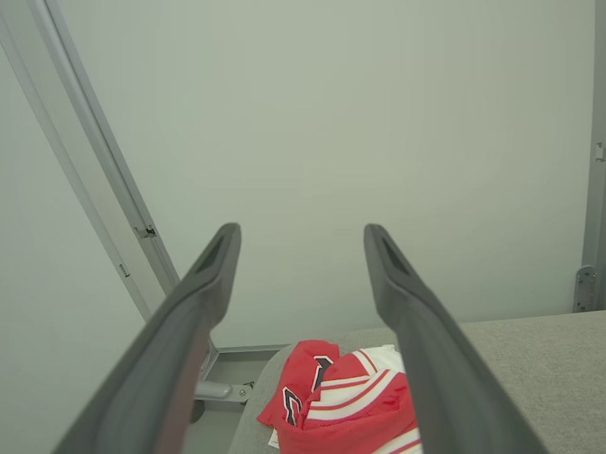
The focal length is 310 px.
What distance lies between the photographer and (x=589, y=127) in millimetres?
498

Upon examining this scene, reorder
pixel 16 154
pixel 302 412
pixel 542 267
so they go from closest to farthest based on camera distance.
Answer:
pixel 302 412
pixel 16 154
pixel 542 267

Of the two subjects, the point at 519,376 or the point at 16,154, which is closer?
the point at 519,376

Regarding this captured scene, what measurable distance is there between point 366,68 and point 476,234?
0.362 metres

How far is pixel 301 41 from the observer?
19.49 inches

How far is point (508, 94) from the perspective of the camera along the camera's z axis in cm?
49.5

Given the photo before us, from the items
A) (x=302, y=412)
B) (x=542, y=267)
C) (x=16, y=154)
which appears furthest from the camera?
(x=542, y=267)

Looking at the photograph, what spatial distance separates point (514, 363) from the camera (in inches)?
13.71

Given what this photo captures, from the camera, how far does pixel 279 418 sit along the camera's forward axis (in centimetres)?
29.2

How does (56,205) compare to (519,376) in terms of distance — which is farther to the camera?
(56,205)

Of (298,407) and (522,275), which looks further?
(522,275)

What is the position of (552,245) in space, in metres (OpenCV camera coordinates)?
(0.458, 0.034, 0.570)

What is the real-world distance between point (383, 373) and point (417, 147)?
385 mm

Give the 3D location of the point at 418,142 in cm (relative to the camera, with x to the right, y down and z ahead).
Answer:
(20.0, -14.8, 53.7)

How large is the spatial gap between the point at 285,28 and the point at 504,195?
18.68 inches

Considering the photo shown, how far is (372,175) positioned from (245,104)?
26.1 cm

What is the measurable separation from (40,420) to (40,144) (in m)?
0.449

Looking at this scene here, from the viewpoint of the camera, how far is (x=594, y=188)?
0.526 m

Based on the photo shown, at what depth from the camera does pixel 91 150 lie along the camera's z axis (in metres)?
0.573

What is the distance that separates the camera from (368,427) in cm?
27.3

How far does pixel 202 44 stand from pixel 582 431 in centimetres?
69.3

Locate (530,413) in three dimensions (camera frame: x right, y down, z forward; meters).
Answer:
(0.217, 0.179, 0.296)

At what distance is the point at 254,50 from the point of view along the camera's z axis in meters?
0.506
